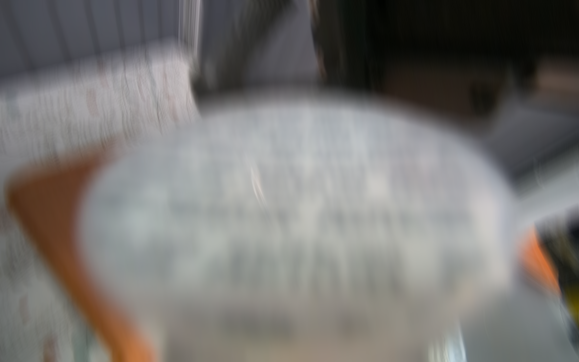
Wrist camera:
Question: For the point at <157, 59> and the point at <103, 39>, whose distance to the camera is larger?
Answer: That's the point at <157, 59>.

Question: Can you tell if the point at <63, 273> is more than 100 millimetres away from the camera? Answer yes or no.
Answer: yes

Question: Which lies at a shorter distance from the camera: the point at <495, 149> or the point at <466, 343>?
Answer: Looks like the point at <466, 343>.

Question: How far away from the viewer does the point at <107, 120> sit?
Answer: Somewhere near 358 millimetres.

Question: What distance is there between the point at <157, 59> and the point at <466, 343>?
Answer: Approximately 888 millimetres.

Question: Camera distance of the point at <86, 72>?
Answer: About 404 millimetres from the camera.

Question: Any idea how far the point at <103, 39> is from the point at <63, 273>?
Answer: 446 millimetres

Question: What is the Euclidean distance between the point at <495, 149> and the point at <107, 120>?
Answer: Roughly 898 millimetres in a straight line.

